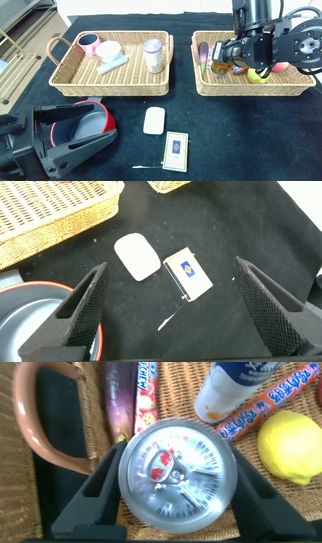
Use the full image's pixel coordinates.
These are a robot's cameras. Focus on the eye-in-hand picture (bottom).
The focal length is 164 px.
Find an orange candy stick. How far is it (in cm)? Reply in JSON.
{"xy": [267, 402], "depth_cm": 20.9}
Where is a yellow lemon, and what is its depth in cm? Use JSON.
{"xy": [292, 445], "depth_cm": 17.8}
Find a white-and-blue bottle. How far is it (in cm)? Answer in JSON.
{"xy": [237, 387], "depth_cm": 13.9}
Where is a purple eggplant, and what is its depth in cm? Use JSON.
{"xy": [118, 399], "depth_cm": 21.3}
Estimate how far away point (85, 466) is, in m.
0.161
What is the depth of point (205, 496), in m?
0.082
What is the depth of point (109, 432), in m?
0.224
